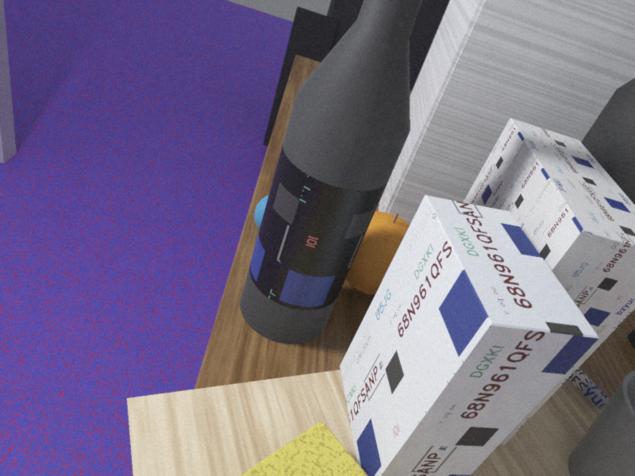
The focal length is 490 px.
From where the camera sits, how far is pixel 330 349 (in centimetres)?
40.1

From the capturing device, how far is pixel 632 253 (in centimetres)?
26.4

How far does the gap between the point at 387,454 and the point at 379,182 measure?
0.541 feet

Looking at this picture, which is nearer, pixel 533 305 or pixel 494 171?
pixel 533 305

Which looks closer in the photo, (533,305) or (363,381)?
(533,305)

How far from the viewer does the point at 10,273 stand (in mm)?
1389

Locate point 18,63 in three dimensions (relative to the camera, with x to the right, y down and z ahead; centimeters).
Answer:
(-142.5, -83.1, 235.1)

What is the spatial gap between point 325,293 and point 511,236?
0.461 ft

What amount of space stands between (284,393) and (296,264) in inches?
3.73

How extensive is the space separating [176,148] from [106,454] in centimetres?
139.0

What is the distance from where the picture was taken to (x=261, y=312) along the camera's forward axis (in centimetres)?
38.0

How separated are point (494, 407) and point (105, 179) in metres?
1.843

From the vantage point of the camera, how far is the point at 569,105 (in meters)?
0.460

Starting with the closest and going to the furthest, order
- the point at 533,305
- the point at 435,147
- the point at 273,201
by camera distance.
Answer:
the point at 533,305
the point at 273,201
the point at 435,147

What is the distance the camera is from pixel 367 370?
1.099 ft

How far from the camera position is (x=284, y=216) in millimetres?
330

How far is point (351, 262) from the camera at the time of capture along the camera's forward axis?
14.30 inches

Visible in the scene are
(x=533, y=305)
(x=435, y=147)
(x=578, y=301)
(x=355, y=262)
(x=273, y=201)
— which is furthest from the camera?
(x=435, y=147)

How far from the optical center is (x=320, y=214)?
0.318 m

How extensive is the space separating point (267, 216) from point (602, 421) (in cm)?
27.6

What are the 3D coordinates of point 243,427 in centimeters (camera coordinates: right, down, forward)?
(-4.9, 12.5, 32.6)

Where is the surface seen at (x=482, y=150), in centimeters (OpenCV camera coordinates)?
(16.6, -8.8, 49.5)

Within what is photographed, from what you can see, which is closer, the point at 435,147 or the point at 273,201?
the point at 273,201
